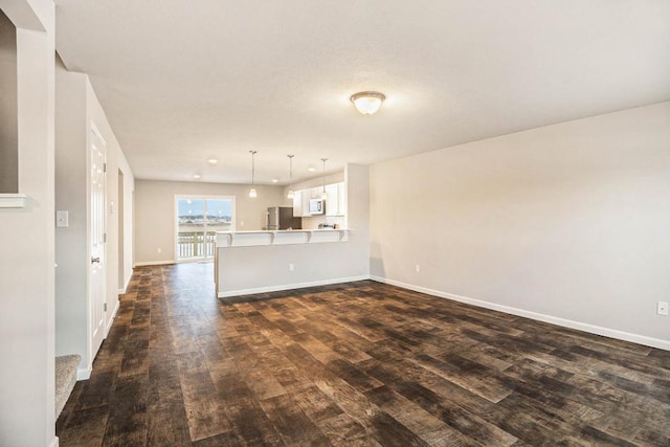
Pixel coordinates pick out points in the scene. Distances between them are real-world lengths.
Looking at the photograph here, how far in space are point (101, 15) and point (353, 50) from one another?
1.54 metres

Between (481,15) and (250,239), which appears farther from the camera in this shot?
(250,239)

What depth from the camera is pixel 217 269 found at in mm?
5512

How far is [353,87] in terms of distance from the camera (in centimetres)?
291

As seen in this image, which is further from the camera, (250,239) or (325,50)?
(250,239)

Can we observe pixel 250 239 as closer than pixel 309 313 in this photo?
No

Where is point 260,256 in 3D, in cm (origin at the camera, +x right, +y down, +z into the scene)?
(-131, 59, 574)

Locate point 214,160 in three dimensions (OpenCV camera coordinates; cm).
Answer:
(-231, -120, 627)

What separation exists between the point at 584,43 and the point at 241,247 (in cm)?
496

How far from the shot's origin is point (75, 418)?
211 centimetres

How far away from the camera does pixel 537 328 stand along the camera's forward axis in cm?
388

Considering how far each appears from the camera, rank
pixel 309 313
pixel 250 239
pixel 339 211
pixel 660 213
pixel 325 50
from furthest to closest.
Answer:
pixel 339 211, pixel 250 239, pixel 309 313, pixel 660 213, pixel 325 50

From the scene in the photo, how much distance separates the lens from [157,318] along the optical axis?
4.24m

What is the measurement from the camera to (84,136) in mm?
2646

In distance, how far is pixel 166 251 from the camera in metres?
9.34

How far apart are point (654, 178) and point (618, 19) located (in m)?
2.18

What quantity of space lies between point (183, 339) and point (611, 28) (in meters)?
4.39

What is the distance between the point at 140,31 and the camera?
6.81ft

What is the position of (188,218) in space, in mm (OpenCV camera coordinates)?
(-4344, -156, 9773)

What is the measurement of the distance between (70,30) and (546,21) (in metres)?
2.94

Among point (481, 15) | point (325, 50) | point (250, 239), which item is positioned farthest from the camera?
point (250, 239)

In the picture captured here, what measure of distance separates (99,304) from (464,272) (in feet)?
15.4

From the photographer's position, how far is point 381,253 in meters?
6.66
